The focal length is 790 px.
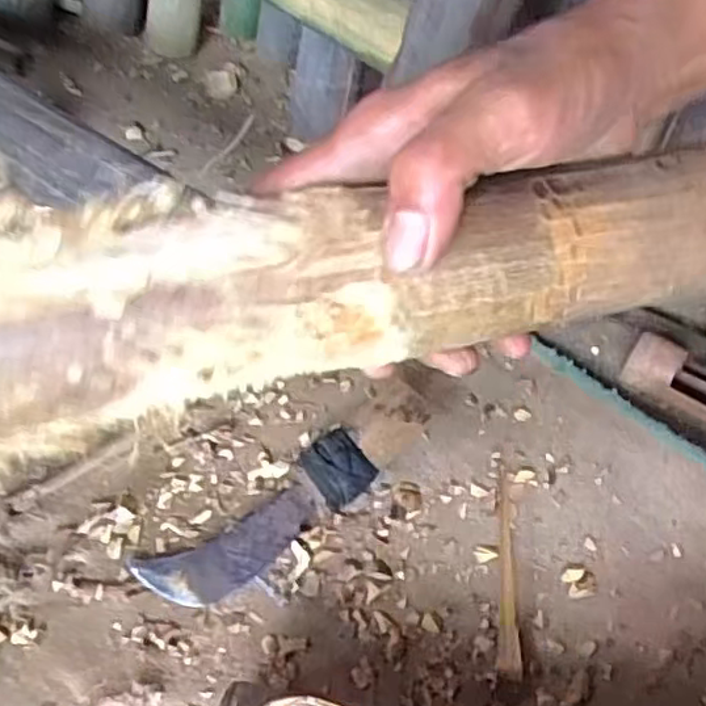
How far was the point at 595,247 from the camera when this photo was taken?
0.875 ft

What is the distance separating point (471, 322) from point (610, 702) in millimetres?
360

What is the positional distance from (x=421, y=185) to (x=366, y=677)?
384mm

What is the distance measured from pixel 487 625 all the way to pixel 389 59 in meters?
0.42

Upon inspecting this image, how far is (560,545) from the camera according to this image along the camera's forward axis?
1.885 feet

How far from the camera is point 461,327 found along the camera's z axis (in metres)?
0.27

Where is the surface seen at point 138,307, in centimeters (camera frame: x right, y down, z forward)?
(-6.4, -1.4, 24.0)

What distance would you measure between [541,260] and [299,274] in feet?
0.27

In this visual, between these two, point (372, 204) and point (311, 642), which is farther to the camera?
point (311, 642)

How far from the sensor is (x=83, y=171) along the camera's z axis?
1.826 feet

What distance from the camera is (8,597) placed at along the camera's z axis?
1.797ft

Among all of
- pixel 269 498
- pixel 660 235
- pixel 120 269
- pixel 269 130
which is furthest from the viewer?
pixel 269 130

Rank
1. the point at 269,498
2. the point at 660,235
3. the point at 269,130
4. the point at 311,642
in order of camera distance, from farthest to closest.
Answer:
1. the point at 269,130
2. the point at 269,498
3. the point at 311,642
4. the point at 660,235

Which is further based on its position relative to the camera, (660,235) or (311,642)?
(311,642)

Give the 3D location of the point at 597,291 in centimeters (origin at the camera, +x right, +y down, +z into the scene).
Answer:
(8.8, -2.2, 27.7)

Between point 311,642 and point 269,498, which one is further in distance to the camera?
point 269,498

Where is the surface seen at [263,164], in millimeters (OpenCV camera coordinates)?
(-97, -206, 869)

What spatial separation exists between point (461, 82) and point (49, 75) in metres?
0.80

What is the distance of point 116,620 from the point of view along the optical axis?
542 millimetres

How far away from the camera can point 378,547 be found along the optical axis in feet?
1.88

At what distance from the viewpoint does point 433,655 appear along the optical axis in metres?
0.53

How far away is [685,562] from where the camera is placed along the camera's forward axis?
22.15 inches

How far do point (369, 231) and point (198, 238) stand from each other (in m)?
0.05
